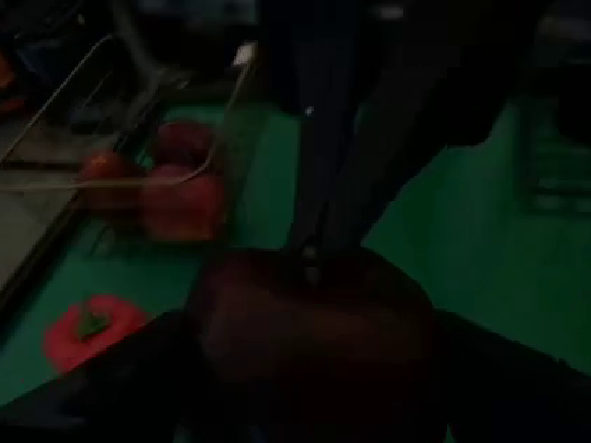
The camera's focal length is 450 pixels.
For the fingers to line up with the red pepper at <99, 321>, the hand should shift 136mm to the left.
Ignoring sideways offset, the red pepper at <99, 321> is ahead of the fingertips along the gripper's pointing direction by 192mm.
The fingertips would draw level with the apple at <183, 208> after a forward move of 318mm.
